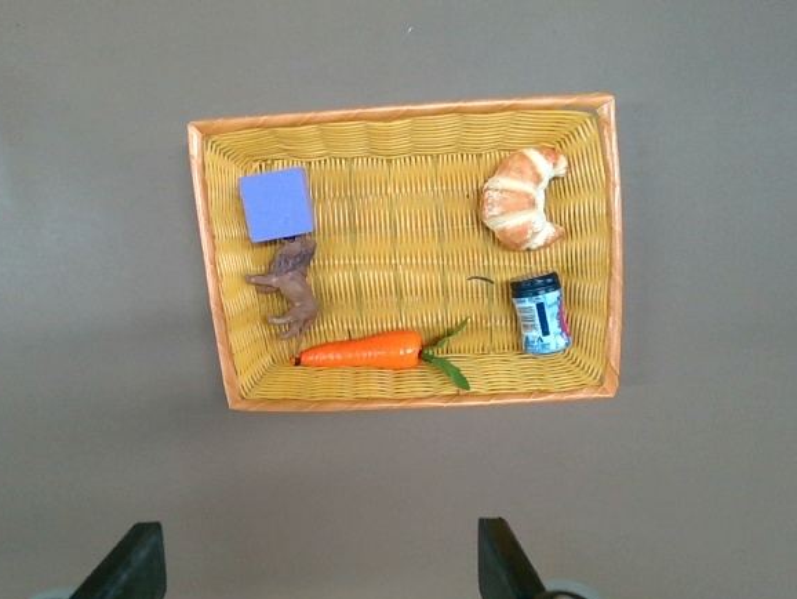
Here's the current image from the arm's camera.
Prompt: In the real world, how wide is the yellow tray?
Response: 15.5 inches

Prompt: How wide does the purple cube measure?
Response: 2.4 inches

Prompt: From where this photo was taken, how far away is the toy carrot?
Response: 21.9 inches

